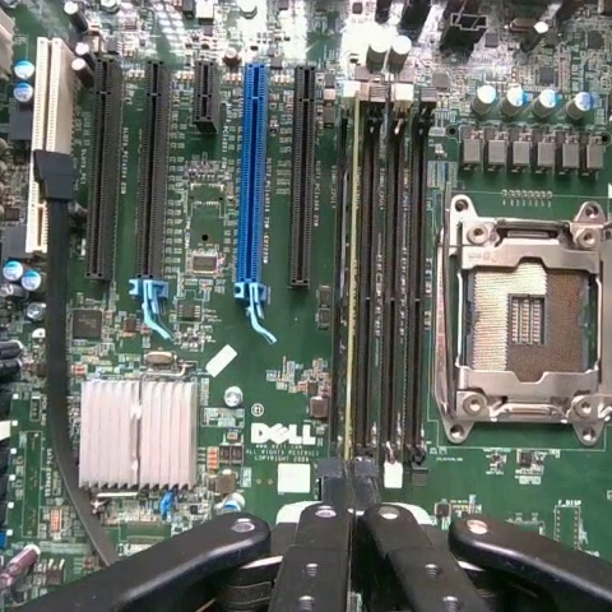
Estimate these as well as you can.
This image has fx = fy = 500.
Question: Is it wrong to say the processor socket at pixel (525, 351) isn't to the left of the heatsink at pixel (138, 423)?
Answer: no

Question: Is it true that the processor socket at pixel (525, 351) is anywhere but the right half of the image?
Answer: no

